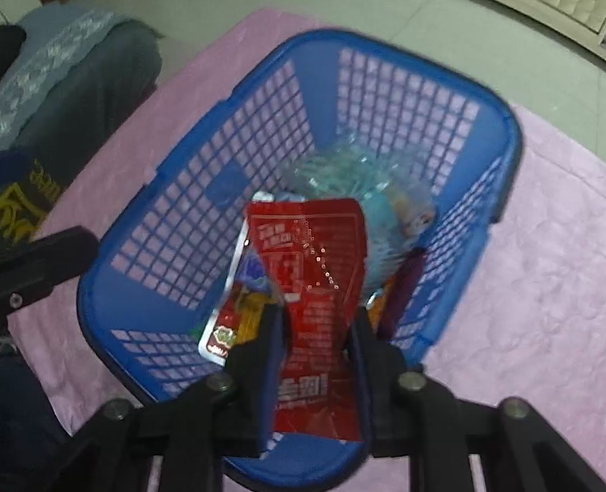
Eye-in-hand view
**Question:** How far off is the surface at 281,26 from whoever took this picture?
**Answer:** Around 0.39 m.

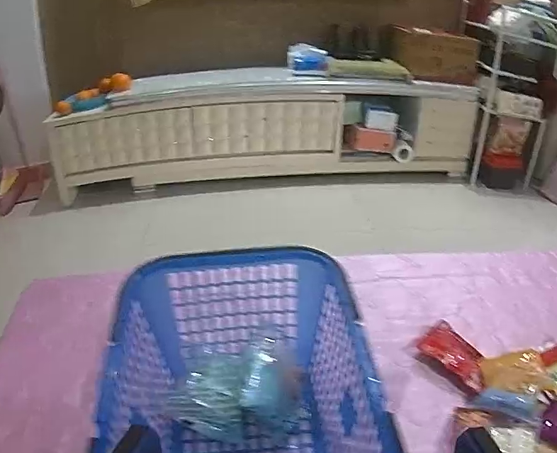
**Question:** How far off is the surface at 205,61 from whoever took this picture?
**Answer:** Around 1.78 m.

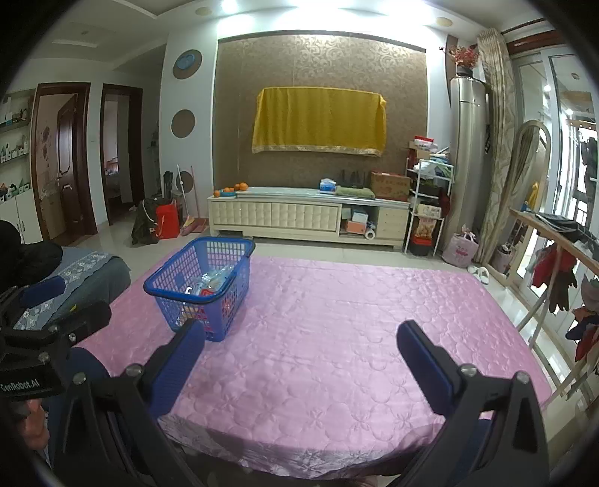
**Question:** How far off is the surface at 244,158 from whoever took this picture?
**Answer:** Around 2.00 m.

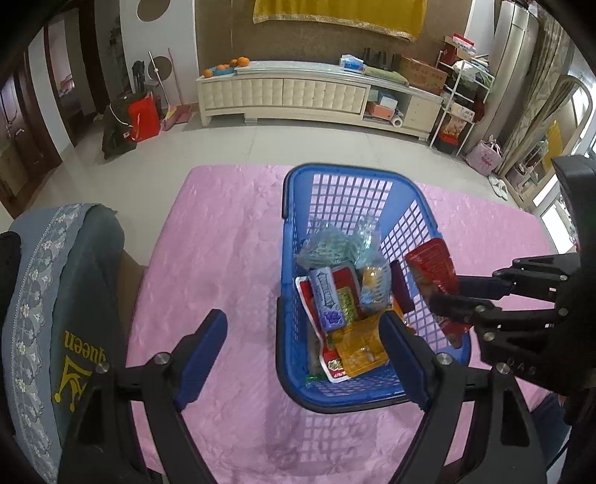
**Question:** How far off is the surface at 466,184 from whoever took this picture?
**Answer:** Around 1.26 m.

